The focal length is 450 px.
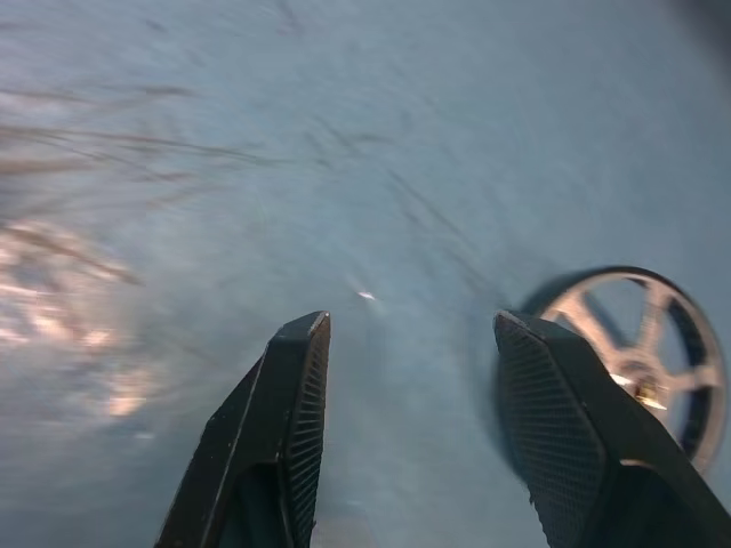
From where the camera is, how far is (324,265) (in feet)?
0.492

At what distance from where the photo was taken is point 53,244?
0.121m

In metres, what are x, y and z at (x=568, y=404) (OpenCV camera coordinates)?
(0.033, 0.020, 0.069)

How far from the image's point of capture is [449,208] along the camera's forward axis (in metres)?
0.179

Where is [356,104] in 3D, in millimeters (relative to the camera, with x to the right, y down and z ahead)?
(0, -66, 175)

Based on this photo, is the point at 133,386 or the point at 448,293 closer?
the point at 133,386

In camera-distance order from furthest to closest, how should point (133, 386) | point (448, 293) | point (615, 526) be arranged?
point (448, 293)
point (133, 386)
point (615, 526)

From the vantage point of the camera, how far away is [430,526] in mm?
134

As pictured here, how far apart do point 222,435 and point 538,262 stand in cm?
15.6

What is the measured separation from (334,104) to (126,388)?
0.395 feet

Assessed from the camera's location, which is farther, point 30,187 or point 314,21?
point 314,21

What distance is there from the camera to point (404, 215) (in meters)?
0.170

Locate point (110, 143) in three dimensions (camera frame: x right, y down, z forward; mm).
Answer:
(-74, -39, 135)

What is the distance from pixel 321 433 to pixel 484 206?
13.2 cm

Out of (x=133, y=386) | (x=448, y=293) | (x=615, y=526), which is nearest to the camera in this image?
(x=615, y=526)

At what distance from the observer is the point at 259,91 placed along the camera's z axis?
0.528ft

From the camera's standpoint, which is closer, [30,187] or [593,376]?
[593,376]

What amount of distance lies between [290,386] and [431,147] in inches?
5.38

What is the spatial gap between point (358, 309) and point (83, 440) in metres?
0.085

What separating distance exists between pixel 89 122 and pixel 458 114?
139 millimetres

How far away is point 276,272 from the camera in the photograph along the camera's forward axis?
0.468 feet

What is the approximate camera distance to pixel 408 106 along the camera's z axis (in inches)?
7.10

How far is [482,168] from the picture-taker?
0.192 meters
